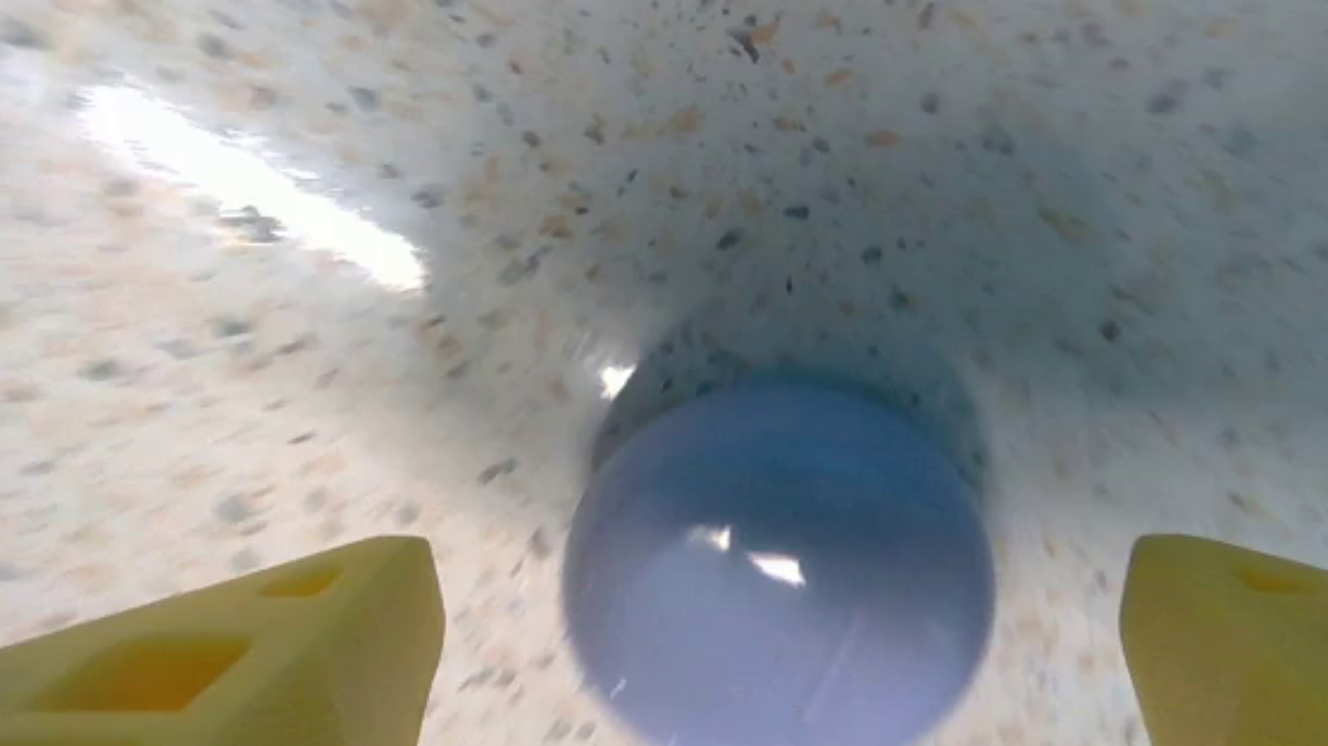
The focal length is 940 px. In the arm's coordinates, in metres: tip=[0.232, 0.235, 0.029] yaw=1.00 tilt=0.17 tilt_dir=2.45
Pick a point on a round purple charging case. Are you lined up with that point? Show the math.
Round purple charging case: pixel (780, 577)
Going straight down, the gripper lands at: (779, 571)
Error right in the picture ≈ 0.001 m
Error up in the picture ≈ -0.001 m
Picture right, in the arm's axes = (cos(yaw), sin(yaw)) = (cos(1.00), sin(1.00)) = (0.540, 0.841)
Picture up, in the arm's axes = (-sin(yaw), cos(yaw)) = (-0.841, 0.540)
Move = error right · picture right + error up · picture up = 0.001 · (0.540, 0.841) + (-0.001) · (-0.841, 0.540) = (0.001, 0.000) m
New position = tip + move = (0.232, 0.235) + (0.001, 0.000) = (0.233, 0.235) m
Length of the move = √(0.001² + 0.000²) = 0.001 m
Lined up (within 0.02 m)? 0.001 < 0.02, so yes
